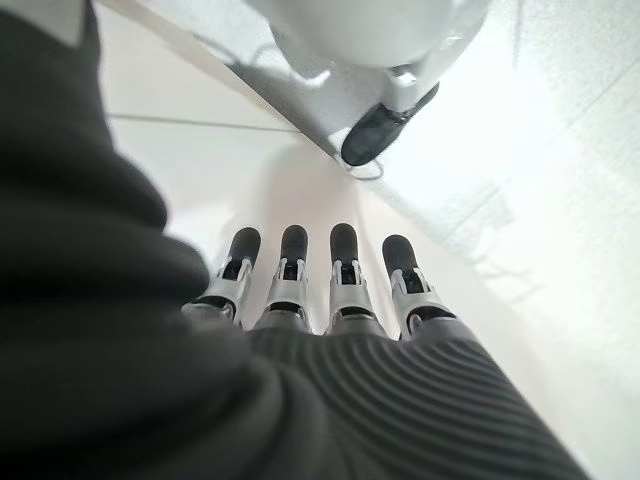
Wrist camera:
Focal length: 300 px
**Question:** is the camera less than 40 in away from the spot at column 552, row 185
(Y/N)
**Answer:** Y.

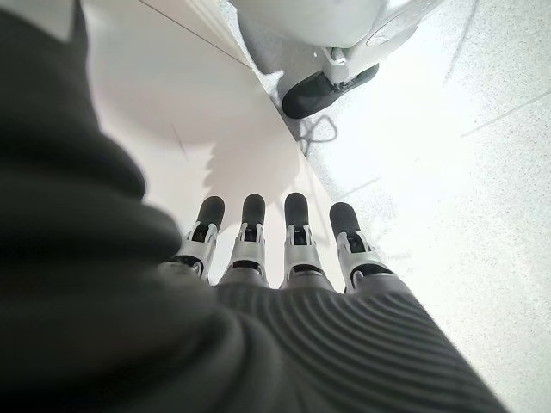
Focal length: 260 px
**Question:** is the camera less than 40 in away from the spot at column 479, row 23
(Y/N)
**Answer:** Y.

